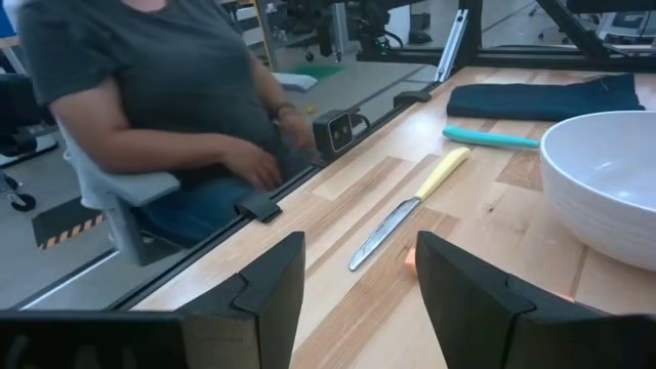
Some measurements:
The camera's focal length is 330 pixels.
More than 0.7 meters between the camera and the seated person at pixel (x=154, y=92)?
No
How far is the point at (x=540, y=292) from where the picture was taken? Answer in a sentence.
That's 0.066 meters.
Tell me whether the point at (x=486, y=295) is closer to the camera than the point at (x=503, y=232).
Yes
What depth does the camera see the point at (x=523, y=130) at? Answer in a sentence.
Its depth is about 0.431 meters.
